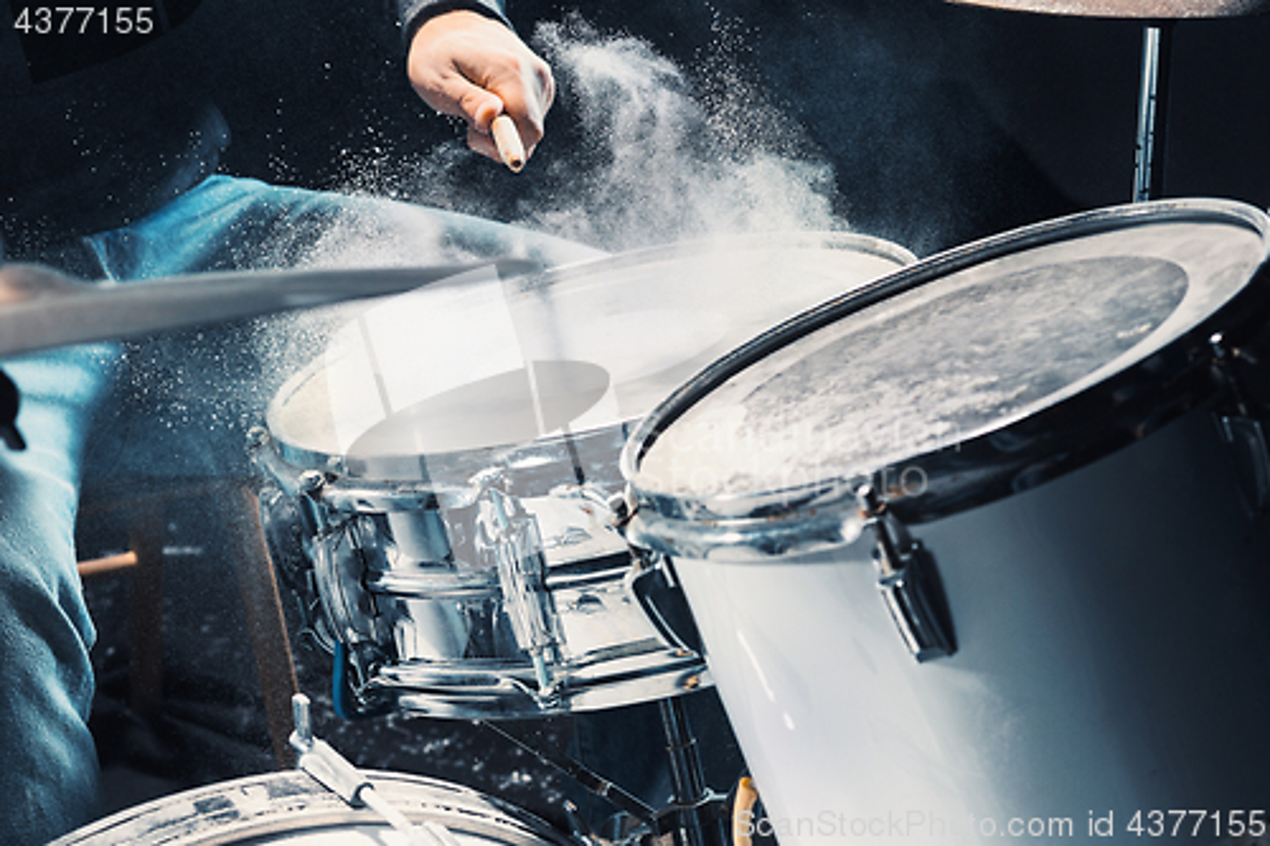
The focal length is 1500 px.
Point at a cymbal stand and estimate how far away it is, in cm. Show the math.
Pixel: (1154, 113)
Endpoints: (1144, 201), (1162, 21)
Size in pixels = √((1162 − 1144)² + (201 − 21)²) = 181 px
Actual size ≈ 12.7 cm
Distance from the camera = focal length × actual size ÷ size in pixels = 1500 × 12.7 ÷ 181 = 105.2 cm
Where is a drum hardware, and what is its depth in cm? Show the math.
Pixel: (521, 580)
Endpoints: (491, 473), (557, 699)
Size in pixels = √((557 − 491)² + (699 − 473)²) = 235 px
Actual size ≈ 11.6 cm
Distance from the camera = focal length × actual size ÷ size in pixels = 1500 × 11.6 ÷ 235 = 74.0 cm
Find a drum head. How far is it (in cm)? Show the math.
Pixel: (549, 351)
Endpoints: (275, 438), (900, 250)
Size in pixels = √((900 − 275)² + (438 − 250)²) = 653 px
Actual size ≈ 39.5 cm
Distance from the camera = focal length × actual size ÷ size in pixels = 1500 × 39.5 ÷ 653 = 90.7 cm
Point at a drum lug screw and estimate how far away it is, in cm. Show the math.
Pixel: (905, 580)
Endpoints: (867, 486), (935, 656)
Size in pixels = √((935 − 867)² + (656 − 486)²) = 183 px
Actual size ≈ 7.2 cm
Distance from the camera = focal length × actual size ÷ size in pixels = 1500 × 7.2 ÷ 183 = 59.0 cm
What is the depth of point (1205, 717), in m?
0.599
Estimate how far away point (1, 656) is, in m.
1.006
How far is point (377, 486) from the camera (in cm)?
76.2
